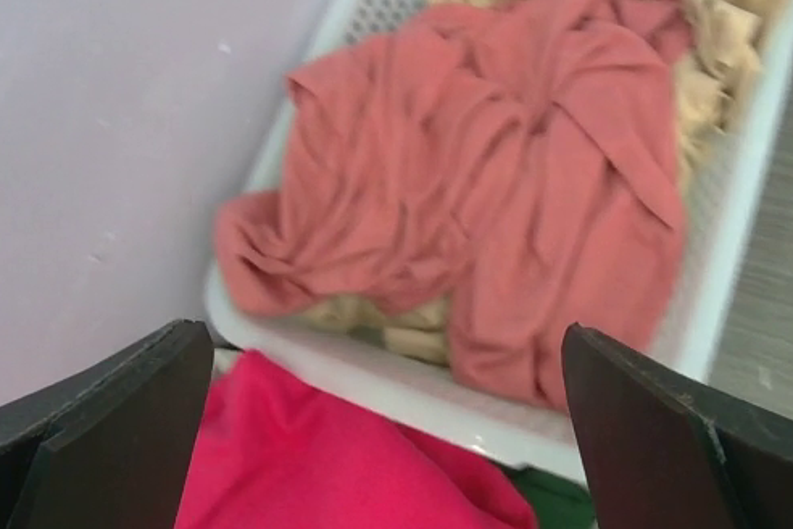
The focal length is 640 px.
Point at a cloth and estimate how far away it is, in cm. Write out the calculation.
Location: (479, 160)
Endpoints: (295, 105), (685, 225)
Span in pixels = sqrt((685 - 295)**2 + (225 - 105)**2) = 408 px
Real span ~ 21.8 cm
Distance from the camera = focal length * real span / span in pixels = 640 * 21.8 / 408 = 34.2 cm
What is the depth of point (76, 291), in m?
0.309
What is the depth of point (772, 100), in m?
0.300
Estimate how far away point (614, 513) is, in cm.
11.7
